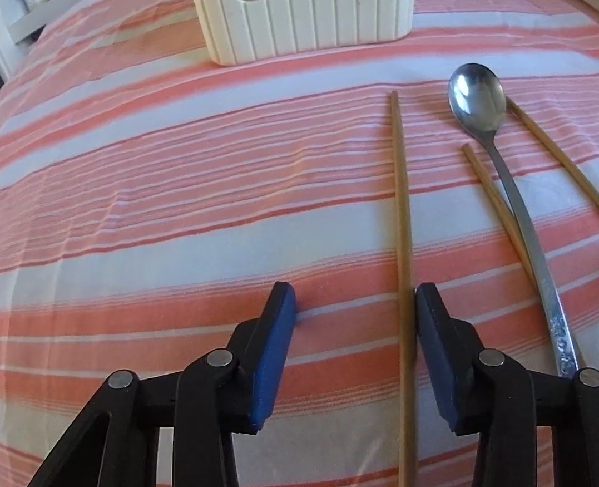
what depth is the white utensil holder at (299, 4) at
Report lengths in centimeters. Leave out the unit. 18.3
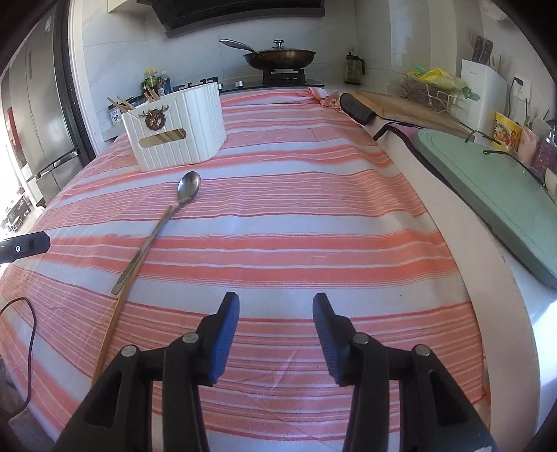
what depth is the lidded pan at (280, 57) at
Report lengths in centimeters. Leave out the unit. 61.6
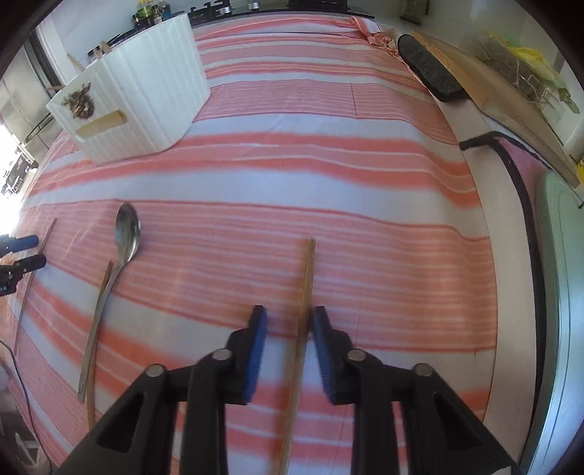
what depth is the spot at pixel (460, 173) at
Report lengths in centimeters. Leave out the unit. 14.6
